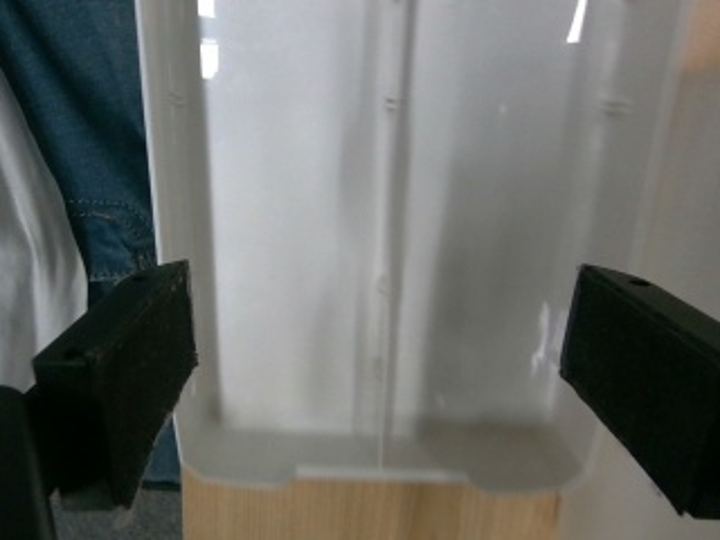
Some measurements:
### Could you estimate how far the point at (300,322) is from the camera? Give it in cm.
21.5 cm

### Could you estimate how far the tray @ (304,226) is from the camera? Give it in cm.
20.2 cm

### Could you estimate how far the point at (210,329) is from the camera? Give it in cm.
21.4 cm

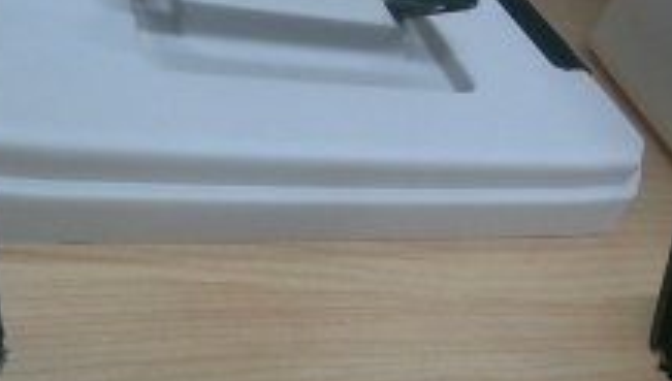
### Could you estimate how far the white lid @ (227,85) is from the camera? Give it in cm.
18.5 cm

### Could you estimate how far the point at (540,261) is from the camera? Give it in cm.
22.2 cm

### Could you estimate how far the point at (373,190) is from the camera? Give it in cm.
19.2 cm

